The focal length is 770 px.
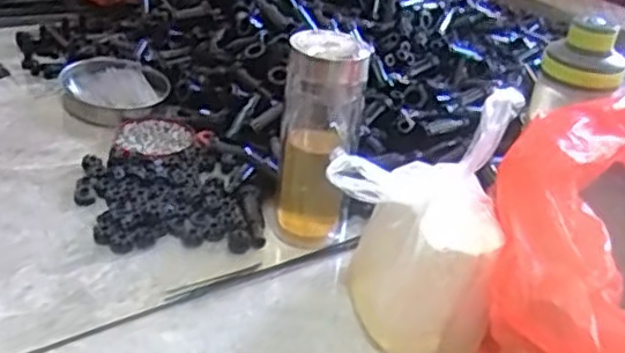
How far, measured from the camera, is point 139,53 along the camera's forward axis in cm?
91.1

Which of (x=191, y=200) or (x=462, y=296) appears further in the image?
(x=191, y=200)

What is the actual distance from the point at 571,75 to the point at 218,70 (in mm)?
377

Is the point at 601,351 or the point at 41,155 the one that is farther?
the point at 41,155

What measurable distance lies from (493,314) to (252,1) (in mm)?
586

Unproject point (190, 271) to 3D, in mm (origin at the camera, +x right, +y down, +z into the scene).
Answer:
(-99, 77, 622)

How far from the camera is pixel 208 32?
926mm

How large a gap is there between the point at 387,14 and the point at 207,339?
55.1 centimetres

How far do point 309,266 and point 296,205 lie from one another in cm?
5.4

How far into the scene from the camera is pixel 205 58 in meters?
0.89

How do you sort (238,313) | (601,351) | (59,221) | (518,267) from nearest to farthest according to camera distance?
(601,351), (518,267), (238,313), (59,221)

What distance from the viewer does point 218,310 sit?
1.919 feet

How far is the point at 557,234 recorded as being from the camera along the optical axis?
0.52 metres

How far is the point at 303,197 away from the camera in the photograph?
2.169 feet

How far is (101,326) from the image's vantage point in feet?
1.83

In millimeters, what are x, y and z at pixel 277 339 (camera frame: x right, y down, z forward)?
(-25, 119, 566)

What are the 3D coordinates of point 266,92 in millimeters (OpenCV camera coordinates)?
(-50, -91, 834)

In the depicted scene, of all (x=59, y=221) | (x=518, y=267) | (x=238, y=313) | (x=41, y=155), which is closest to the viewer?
(x=518, y=267)

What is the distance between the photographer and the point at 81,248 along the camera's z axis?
2.087 feet

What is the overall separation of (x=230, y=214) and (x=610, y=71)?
1.155 feet

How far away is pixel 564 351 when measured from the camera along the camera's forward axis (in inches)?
19.14

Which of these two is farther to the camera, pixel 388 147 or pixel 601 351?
pixel 388 147

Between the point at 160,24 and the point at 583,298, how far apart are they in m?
0.65
